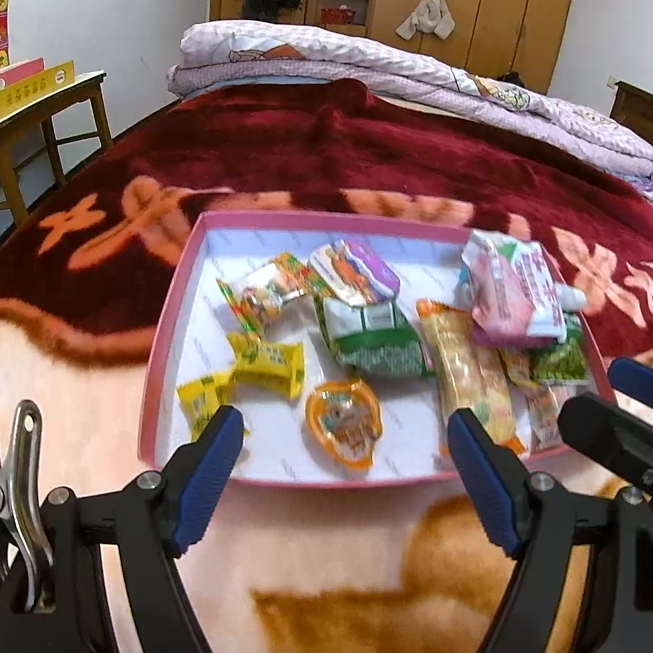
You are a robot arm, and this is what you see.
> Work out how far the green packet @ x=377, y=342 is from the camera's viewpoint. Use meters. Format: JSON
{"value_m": 0.172}
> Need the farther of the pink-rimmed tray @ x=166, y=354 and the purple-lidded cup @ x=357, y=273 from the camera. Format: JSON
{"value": "purple-lidded cup"}
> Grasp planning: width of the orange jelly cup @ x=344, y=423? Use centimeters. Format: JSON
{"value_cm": 3.7}
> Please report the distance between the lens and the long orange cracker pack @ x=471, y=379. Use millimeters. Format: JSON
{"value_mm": 176}
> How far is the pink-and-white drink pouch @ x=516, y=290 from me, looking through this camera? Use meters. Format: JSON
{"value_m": 0.182}
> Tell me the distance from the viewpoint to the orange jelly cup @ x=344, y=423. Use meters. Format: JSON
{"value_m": 0.160}
